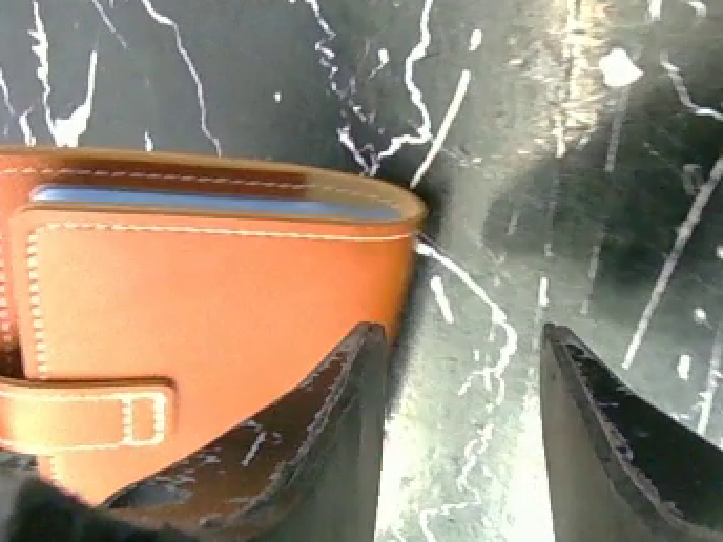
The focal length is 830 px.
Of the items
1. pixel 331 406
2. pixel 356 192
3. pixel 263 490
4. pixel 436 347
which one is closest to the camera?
pixel 263 490

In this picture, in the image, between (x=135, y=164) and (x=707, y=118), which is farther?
(x=135, y=164)

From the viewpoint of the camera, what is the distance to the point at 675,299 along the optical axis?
14.2cm

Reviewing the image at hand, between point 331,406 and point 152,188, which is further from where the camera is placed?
point 152,188

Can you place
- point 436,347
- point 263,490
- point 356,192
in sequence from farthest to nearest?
point 436,347
point 356,192
point 263,490

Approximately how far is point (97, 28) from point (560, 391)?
143 mm

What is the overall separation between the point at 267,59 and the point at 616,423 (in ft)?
0.362

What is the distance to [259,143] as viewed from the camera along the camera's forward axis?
0.185 meters

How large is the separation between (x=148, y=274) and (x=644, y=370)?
0.309ft

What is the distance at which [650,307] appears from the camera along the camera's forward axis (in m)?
0.146

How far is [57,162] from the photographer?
0.496ft

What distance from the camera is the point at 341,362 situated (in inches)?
4.88

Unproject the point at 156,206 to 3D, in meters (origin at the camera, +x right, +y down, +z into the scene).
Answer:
(-0.035, -0.011, 0.150)

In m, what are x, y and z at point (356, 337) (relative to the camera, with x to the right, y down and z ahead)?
(-0.001, 0.011, 0.140)

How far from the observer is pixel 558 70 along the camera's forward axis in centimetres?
13.5

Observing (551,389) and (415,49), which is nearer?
(551,389)

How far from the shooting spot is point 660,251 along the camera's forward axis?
0.139 metres

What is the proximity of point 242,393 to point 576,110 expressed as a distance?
0.298ft

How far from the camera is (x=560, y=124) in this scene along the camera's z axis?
14.0cm

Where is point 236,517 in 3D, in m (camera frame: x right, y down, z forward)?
(-0.010, 0.020, 0.071)

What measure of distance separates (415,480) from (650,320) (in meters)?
0.085

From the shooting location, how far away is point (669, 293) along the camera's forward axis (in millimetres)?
142

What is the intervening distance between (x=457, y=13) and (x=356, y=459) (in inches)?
3.09
